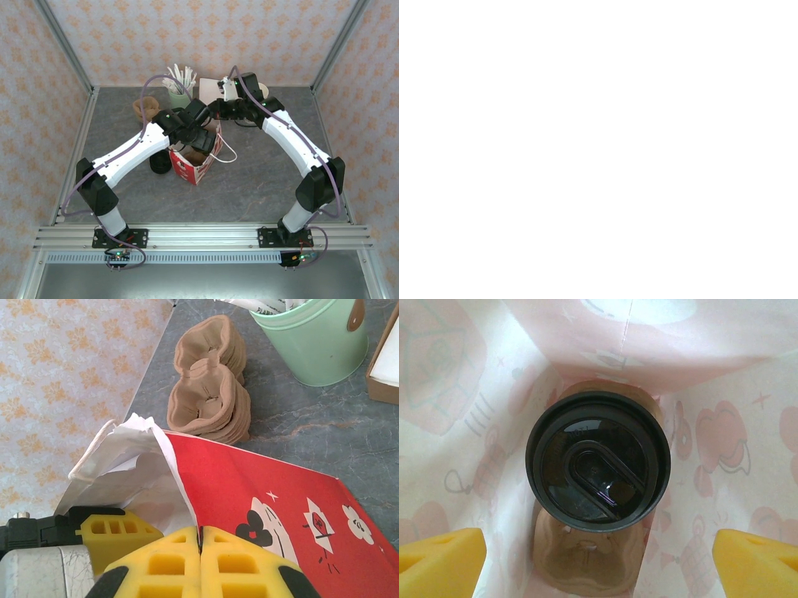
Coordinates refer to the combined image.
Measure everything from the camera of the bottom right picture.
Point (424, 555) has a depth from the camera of 6.9 centimeters.
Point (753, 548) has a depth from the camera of 7.3 centimeters.
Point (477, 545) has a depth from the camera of 8.9 centimeters.
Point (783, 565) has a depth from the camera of 6.3 centimeters.
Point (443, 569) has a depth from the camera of 7.0 centimeters.
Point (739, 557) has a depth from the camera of 7.8 centimeters.
